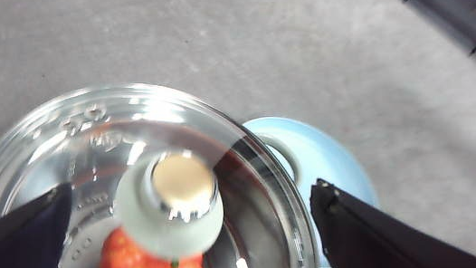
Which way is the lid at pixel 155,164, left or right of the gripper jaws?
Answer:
Going by the photo, left.
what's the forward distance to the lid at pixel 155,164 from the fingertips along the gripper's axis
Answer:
11 centimeters ahead.
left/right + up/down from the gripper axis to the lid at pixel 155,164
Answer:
It's 2 centimeters to the left and 5 centimeters down in the gripper's frame.
